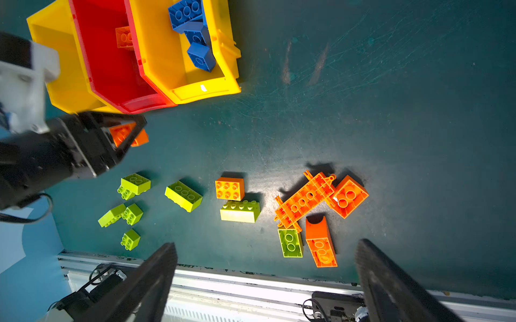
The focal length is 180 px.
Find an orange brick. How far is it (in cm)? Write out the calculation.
Position in the image: (228, 186)
Edge pixels: (216, 188), (244, 190)
Apparent span = √((244 − 216)² + (190 − 188)²) = 28 px
Actual span ≈ 5.1 cm
Distance = focal length × actual span / apparent span = 180 × 5.1 / 28 = 32.8 cm
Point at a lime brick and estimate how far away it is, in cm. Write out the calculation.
Position in the image: (180, 193)
Edge pixels: (169, 185), (198, 206)
Apparent span = √((198 − 169)² + (206 − 185)²) = 36 px
Actual span ≈ 7.0 cm
Distance = focal length × actual span / apparent span = 180 × 7.0 / 36 = 35.0 cm
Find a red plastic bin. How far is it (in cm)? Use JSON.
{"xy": [117, 83], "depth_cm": 32.3}
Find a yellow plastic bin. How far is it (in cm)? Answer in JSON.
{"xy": [151, 15], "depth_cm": 25.9}
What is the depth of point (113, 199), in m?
0.46
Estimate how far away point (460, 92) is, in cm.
21.4
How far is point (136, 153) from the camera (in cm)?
40.2
